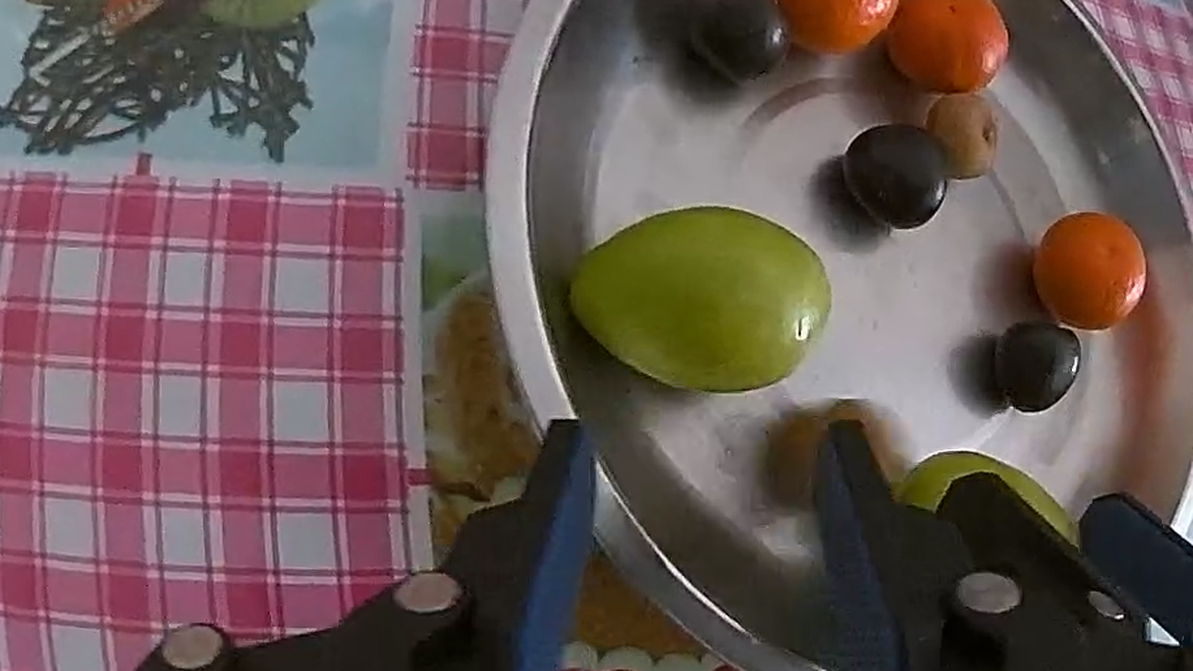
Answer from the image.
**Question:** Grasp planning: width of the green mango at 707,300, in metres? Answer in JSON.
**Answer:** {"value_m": 0.051}

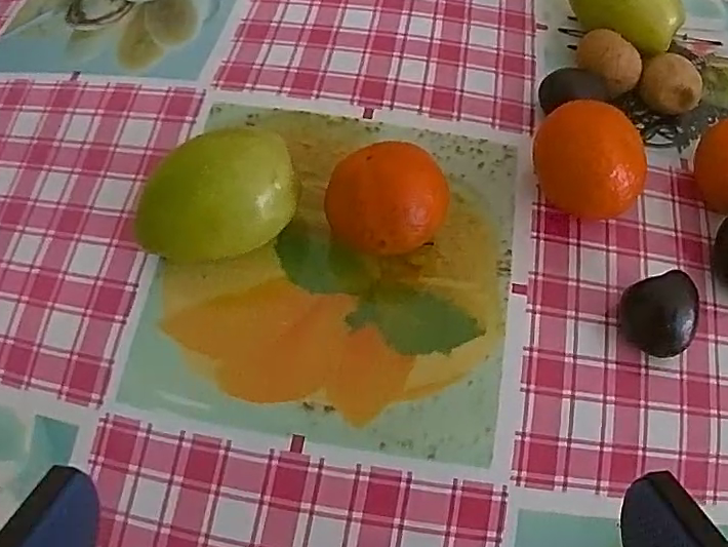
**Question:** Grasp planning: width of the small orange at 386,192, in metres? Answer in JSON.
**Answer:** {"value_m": 0.037}

